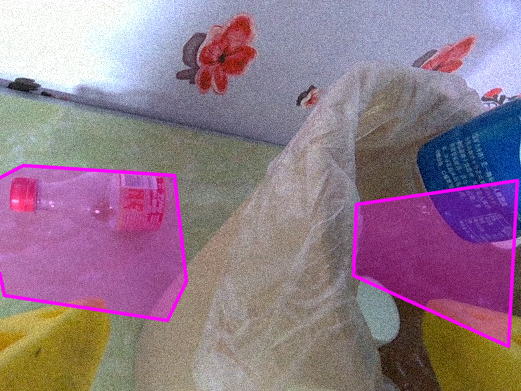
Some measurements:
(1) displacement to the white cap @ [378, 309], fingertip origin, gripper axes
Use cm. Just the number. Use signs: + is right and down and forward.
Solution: 6.7, 7.7, 6.2
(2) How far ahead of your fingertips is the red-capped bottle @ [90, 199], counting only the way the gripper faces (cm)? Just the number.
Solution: 20.2
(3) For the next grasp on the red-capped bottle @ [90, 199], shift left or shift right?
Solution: left
